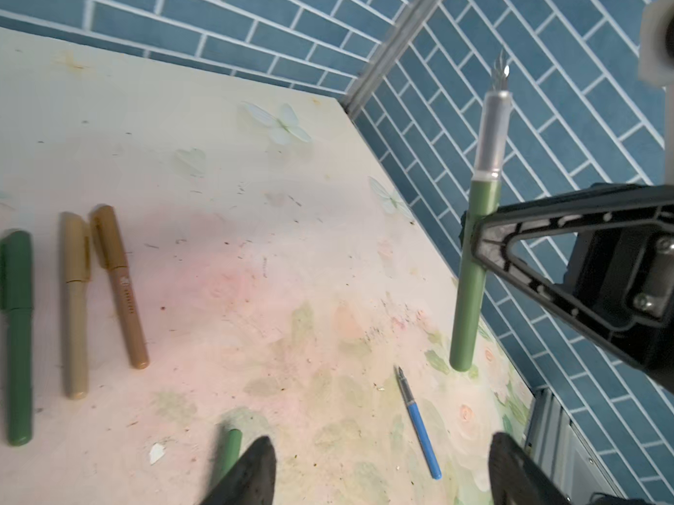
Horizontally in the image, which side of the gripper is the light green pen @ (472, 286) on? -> right
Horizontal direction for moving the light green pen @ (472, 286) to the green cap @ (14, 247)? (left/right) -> left
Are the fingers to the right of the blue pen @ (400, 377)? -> no
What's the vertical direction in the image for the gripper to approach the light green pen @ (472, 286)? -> up
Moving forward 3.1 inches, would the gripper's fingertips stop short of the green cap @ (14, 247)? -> yes
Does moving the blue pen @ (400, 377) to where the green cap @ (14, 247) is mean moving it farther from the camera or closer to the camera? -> closer
